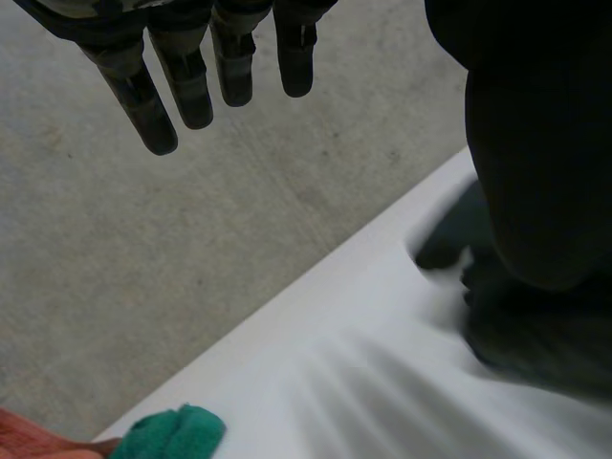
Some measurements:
> i need the depth for pixel (x=351, y=58)
[cm] Just the number.
68.3
> Pick the farther one: pixel (x=398, y=137) or pixel (x=59, y=387).
pixel (x=398, y=137)
> Taking depth into account, what's the distance between pixel (x=191, y=240) and pixel (x=340, y=299) (cm)? Just the number.
28.6
